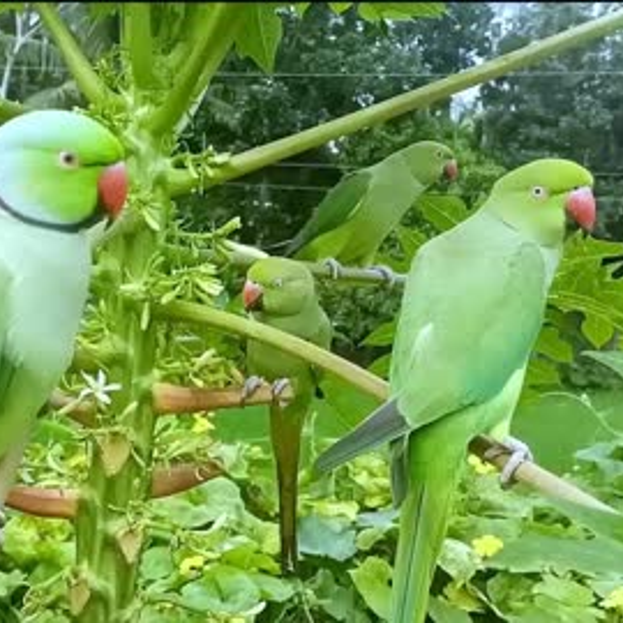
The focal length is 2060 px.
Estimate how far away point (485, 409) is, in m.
1.928
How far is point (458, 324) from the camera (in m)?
1.929
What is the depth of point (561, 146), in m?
2.078
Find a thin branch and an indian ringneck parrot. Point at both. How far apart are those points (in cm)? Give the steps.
Thin branch: at (358, 381), depth ~ 189.9 cm
Indian ringneck parrot: at (287, 421), depth ~ 222.5 cm
Offset in the image plane ~ 7.6 cm
Depth offset = 222.5 - 189.9 = 32.6 cm
Straight-line distance = sqrt(offset in the image plane**2 + depth offset**2) = sqrt(7.6**2 + 32.6**2) = 33.5 cm
